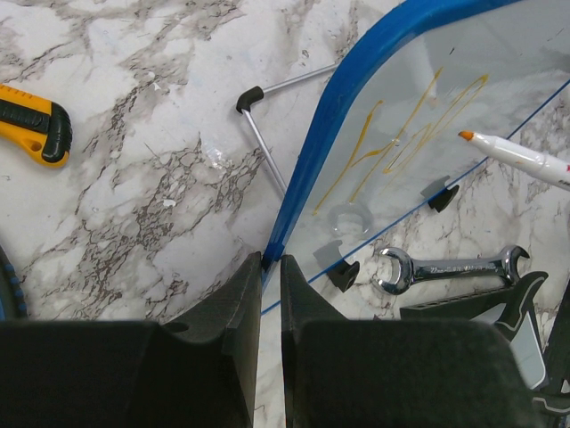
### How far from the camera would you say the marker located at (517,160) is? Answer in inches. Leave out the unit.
5.3

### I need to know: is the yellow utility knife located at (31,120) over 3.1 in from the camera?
yes

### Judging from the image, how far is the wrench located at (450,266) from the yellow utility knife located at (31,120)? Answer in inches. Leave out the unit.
13.9

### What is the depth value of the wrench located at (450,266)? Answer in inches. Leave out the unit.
13.4

